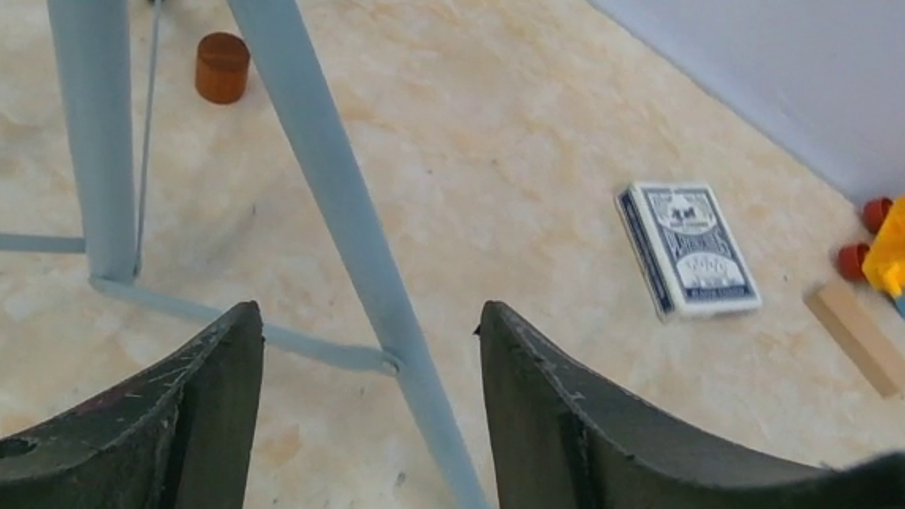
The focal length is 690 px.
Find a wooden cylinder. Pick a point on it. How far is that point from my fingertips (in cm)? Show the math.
Where the fingertips would meet: at (372, 319), depth ~ 14.9 cm
Wooden cylinder: at (225, 54), depth ~ 37.8 cm
Ahead = object depth - fingertip depth = 37.8 - 14.9 = 22.9 cm
Right of the fingertips ~ -8.8 cm
Down from the fingertips ~ -11.4 cm
Distance = sqrt(ahead**2 + right**2 + down**2) = sqrt(22.9**2 + (-8.8)**2 + (-11.4)**2) = 27.1 cm
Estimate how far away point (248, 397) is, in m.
0.131
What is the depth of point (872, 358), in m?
0.433
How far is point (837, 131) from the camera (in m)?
0.530
